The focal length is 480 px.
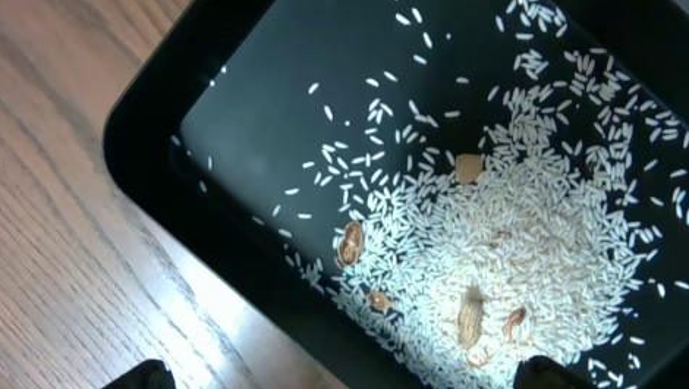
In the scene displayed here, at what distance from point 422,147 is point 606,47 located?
0.09 meters

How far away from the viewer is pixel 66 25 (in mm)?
228

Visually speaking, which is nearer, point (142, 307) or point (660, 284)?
point (660, 284)

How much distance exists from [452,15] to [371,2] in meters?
0.04

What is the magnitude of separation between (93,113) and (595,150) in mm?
236

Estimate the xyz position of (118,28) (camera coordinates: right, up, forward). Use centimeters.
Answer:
(-10.7, 7.8, 22.6)

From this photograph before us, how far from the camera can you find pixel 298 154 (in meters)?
0.22

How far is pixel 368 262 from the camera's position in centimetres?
22.6

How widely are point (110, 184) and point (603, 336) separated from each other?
24.9 cm

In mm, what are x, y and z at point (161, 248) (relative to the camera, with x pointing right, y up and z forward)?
(-92, -27, 237)

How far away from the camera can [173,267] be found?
238mm

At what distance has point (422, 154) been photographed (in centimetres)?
21.8

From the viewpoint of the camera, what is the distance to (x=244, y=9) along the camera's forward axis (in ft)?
0.68

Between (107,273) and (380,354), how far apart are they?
14.4cm

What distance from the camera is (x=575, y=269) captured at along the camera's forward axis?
21.7cm

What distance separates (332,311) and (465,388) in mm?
76

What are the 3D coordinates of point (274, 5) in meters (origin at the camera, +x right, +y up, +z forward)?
(-0.031, 0.084, 0.216)

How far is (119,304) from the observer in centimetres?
24.3

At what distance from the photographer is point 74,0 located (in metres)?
0.23

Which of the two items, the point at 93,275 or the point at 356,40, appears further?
the point at 93,275
